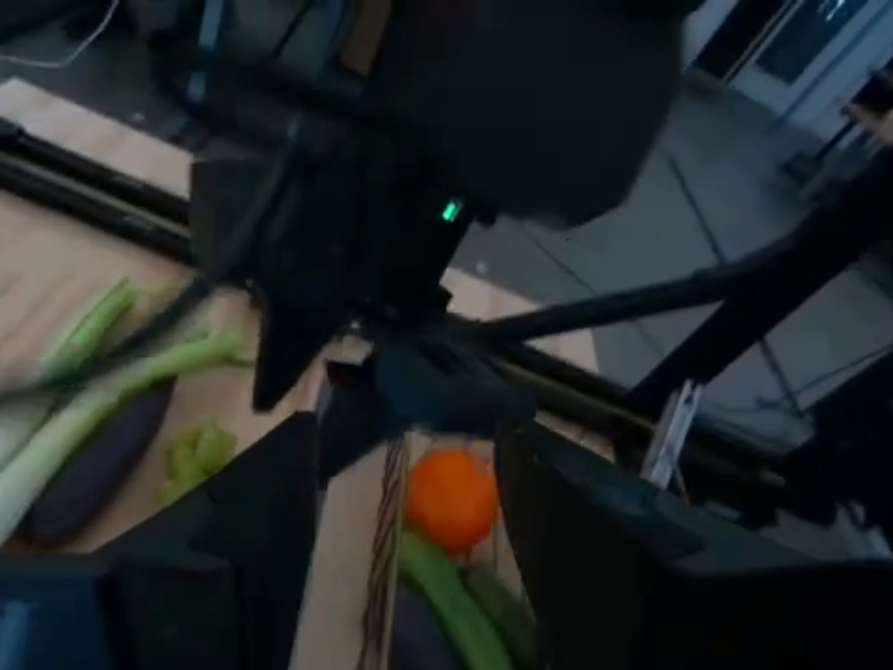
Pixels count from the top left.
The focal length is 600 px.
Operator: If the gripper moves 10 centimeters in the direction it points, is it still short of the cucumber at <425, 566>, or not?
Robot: Yes.
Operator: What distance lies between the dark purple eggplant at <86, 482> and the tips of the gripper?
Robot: approx 32.9 centimeters
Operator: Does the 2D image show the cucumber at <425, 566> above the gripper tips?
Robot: No.
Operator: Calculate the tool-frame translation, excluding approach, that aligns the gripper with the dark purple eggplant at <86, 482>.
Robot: It's 18.2 centimeters left and 15.6 centimeters down in the gripper's frame.
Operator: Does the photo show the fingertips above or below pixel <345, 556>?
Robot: The fingertips appear above pixel <345, 556> in the photo.
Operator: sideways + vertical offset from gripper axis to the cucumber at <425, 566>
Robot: Just 3.3 centimeters right and 23.5 centimeters down.
